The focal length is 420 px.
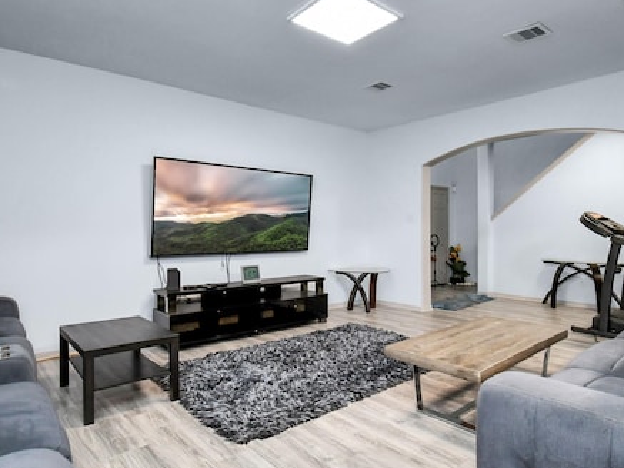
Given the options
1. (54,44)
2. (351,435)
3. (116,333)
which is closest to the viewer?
(351,435)

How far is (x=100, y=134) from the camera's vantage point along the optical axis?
4310 mm

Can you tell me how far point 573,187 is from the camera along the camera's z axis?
618 cm

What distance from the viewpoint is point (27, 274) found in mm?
3990

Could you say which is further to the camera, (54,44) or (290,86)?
(290,86)

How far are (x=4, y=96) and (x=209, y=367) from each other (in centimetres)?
292

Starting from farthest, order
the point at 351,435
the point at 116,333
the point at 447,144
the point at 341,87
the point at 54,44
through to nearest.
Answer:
1. the point at 447,144
2. the point at 341,87
3. the point at 54,44
4. the point at 116,333
5. the point at 351,435

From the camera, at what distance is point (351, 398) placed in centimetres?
287

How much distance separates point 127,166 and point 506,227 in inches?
233

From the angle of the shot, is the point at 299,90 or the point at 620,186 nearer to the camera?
the point at 299,90

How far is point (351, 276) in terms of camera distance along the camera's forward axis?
602 centimetres

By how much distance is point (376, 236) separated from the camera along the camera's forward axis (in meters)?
6.47

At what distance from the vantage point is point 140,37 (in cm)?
346

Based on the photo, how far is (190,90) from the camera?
480cm

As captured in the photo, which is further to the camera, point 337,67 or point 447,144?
point 447,144

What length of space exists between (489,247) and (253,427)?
19.5ft

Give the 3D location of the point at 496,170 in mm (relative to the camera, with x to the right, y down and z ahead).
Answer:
(3512, -1208, 7599)

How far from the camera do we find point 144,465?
2194mm

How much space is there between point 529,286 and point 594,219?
8.76 ft

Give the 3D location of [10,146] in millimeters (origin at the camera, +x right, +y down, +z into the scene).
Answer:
(-2582, -767, 3901)

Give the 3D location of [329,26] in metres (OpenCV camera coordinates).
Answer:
(0.14, -1.52, 3.03)

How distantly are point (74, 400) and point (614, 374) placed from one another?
3.28 meters

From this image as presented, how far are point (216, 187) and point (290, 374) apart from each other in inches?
95.4
